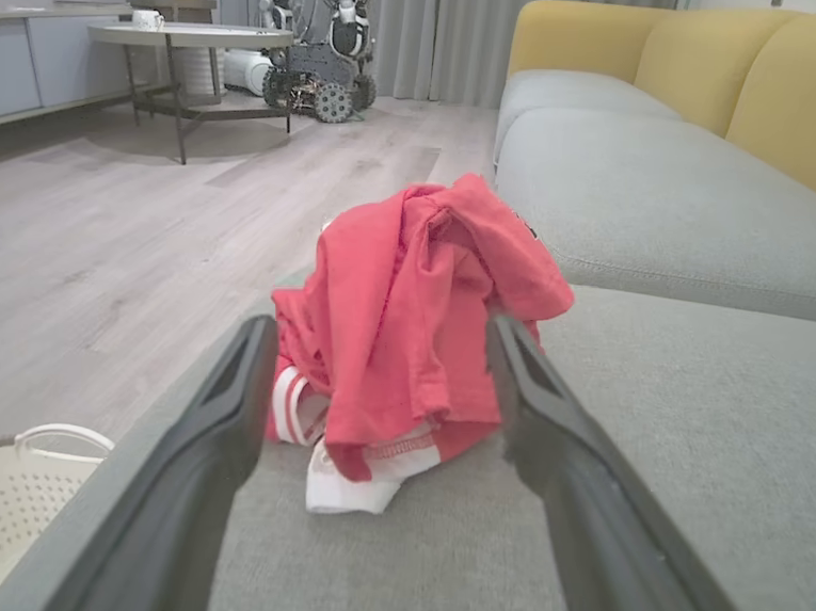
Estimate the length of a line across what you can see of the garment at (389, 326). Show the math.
True span ≈ 14.0 cm
Opposite edges: (322, 231), (474, 444)
Span in pixels = √((474 − 322)² + (444 − 231)²) = 262 px
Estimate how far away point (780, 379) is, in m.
0.359
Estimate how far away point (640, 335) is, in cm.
40.9
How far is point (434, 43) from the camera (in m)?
3.510
